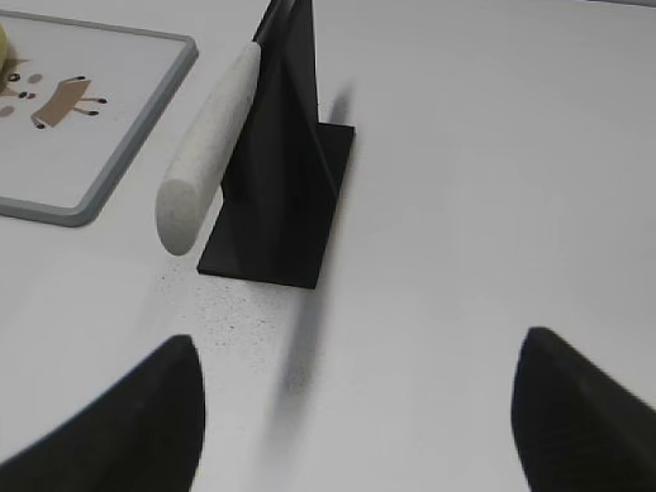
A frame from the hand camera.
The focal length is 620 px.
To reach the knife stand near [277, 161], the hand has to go left.
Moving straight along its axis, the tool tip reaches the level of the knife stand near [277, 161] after 26 centimeters.
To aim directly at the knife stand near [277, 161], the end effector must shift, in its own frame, down.
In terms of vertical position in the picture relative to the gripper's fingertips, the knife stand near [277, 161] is further up.
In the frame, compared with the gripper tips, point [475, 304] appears higher.
